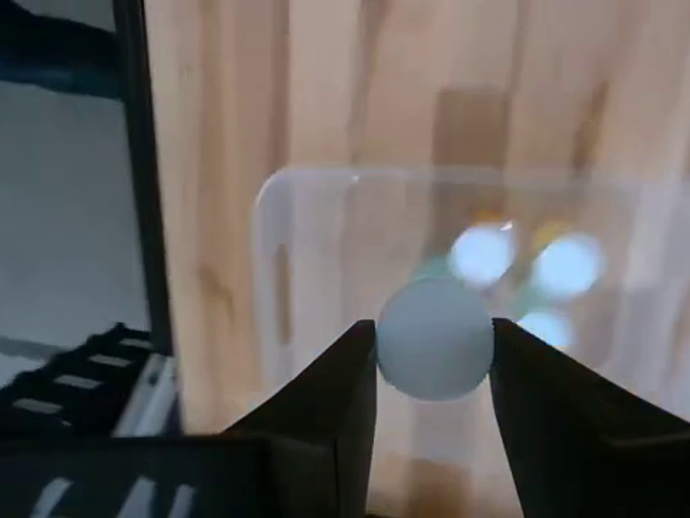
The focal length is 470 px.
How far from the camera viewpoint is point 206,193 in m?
0.316

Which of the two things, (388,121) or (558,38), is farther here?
(388,121)

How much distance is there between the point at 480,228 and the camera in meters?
0.200

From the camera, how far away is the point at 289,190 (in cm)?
29.7

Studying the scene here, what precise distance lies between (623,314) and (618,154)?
0.092 meters

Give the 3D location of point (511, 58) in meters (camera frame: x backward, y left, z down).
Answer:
(-0.234, -0.087, -0.105)

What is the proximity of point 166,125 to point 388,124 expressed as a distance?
0.481 ft

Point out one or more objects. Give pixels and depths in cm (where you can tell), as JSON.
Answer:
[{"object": "medicine bottle", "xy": [431, 341], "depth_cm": 9.7}, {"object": "clear bin", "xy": [301, 202]}, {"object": "white-capped bottles", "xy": [482, 256], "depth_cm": 20.3}]

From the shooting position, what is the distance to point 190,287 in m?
0.343

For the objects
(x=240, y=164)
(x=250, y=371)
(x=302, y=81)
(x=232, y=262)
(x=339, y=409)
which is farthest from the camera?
(x=250, y=371)

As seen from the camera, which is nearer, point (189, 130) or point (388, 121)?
point (388, 121)

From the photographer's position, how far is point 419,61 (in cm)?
24.9

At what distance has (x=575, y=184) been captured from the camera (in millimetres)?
242

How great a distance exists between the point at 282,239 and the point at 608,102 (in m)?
0.205

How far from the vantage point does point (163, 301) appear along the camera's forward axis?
14.00 inches

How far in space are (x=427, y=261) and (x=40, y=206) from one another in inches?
58.78

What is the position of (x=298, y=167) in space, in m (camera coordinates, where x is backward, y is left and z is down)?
(-0.290, 0.028, -0.056)

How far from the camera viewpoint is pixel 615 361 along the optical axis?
0.263 metres
